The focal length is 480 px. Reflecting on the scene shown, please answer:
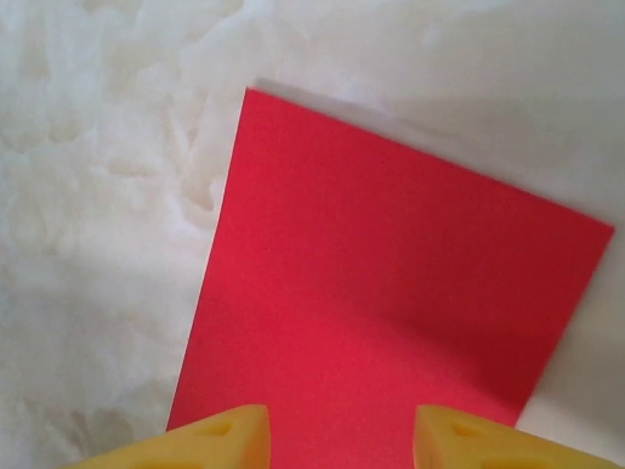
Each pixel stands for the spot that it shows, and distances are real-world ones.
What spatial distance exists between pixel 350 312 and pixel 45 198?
13.7 cm

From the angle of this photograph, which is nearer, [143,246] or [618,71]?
[618,71]

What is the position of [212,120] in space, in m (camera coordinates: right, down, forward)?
(-0.029, -0.033, 0.140)

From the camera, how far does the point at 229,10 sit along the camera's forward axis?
5.24 inches

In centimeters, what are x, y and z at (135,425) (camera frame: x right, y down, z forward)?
(-6.4, 6.9, 17.4)

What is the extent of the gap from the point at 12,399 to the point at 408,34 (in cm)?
22.9

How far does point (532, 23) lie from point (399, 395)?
88mm

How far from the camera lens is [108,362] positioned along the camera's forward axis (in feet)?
0.59

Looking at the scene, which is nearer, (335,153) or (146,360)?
(335,153)

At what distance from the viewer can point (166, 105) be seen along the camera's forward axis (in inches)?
5.90

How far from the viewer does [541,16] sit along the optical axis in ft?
0.30

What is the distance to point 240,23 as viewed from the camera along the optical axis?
0.13 meters

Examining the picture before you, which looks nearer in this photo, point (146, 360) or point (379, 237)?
point (379, 237)

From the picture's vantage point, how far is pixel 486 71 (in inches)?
3.88

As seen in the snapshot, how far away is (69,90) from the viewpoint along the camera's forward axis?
176 mm

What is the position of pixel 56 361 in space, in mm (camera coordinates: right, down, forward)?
(-104, 52, 198)

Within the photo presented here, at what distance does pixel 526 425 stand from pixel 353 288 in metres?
0.05

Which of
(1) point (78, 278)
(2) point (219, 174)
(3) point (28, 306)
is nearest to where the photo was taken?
(2) point (219, 174)

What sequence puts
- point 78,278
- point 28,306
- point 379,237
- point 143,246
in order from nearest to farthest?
point 379,237 < point 143,246 < point 78,278 < point 28,306

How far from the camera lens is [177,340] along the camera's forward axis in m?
0.16

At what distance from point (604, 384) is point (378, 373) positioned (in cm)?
5.1

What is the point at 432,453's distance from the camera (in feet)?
0.24

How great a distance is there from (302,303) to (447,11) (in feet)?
0.26
